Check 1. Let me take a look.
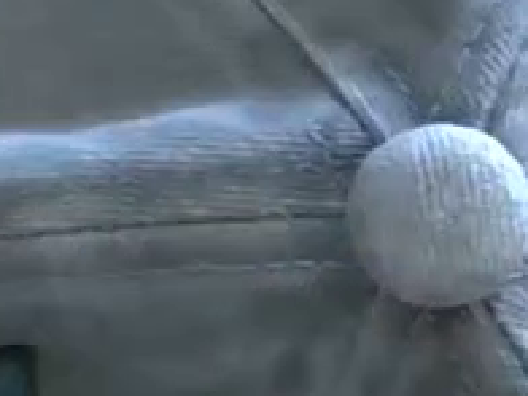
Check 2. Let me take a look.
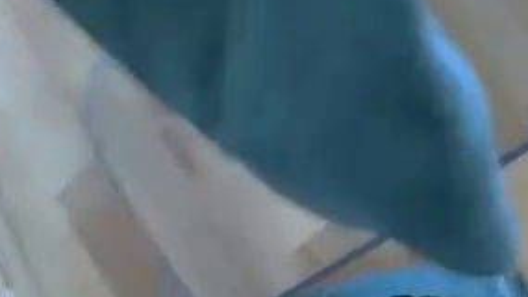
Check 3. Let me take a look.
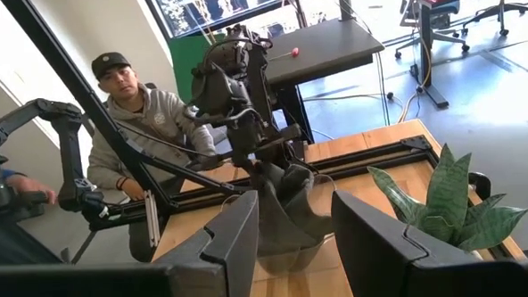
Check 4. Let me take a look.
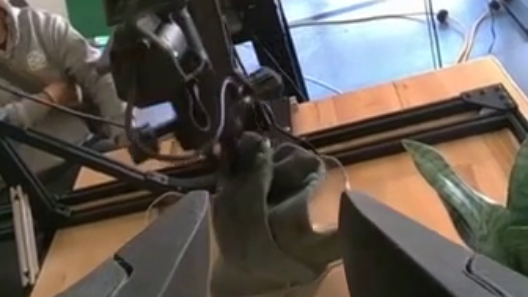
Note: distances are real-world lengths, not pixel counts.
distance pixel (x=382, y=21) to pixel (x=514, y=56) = 31.0 inches
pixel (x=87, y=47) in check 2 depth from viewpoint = 12.9 inches
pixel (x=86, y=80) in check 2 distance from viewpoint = 13.0 inches
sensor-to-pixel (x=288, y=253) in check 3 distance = 20.9 inches
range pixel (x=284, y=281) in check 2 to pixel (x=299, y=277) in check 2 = 0.3 inches
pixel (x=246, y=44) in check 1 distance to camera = 3.9 inches
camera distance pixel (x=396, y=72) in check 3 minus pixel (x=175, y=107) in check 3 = 55.7 inches
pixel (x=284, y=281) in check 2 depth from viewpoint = 10.5 inches
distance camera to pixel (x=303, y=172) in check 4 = 20.7 inches
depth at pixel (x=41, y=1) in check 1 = 4.2 inches
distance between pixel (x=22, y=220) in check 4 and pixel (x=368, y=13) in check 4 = 102.2 inches
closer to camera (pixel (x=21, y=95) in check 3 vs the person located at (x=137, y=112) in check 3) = the person located at (x=137, y=112) in check 3
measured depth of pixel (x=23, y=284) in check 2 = 13.9 inches
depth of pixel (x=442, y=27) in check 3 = 127.6 inches
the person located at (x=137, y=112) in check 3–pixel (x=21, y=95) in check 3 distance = 72.7 inches
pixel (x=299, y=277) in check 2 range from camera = 10.4 inches
